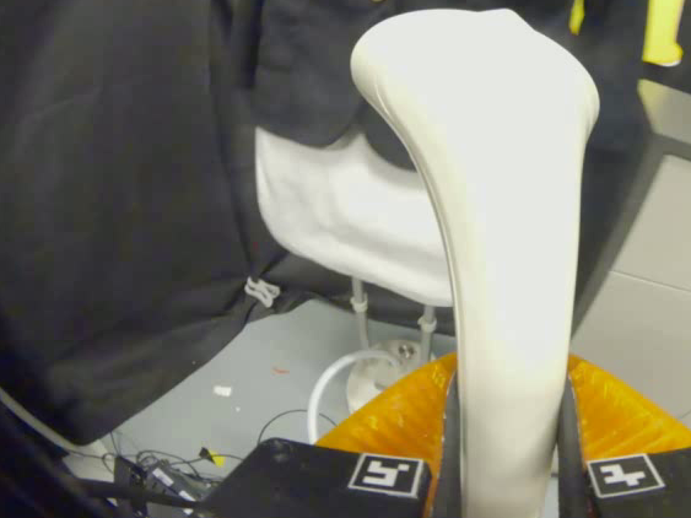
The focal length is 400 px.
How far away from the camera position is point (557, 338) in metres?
0.108

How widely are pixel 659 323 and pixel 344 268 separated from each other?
0.393m

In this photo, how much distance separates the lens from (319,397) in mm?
1172

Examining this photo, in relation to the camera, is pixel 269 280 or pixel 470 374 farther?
pixel 269 280

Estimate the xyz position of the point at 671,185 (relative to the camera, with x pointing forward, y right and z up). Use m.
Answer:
(0.249, 0.275, 0.067)

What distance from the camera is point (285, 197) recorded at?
1.600 feet

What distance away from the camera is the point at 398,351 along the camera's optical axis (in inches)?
42.96

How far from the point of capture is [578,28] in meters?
0.277

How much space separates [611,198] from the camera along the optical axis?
0.340 meters

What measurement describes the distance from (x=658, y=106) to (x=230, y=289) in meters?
1.455

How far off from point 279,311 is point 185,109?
33.85 inches

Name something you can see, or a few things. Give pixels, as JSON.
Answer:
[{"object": "garment steamer", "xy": [494, 242]}]

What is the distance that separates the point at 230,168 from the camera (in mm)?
1177

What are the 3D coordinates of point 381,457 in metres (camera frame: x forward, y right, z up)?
(0.080, 0.002, -0.051)

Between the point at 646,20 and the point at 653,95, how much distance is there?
0.143 m

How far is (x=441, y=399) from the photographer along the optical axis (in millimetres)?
113

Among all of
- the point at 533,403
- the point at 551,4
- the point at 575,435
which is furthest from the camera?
the point at 551,4

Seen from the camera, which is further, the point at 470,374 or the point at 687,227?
the point at 687,227
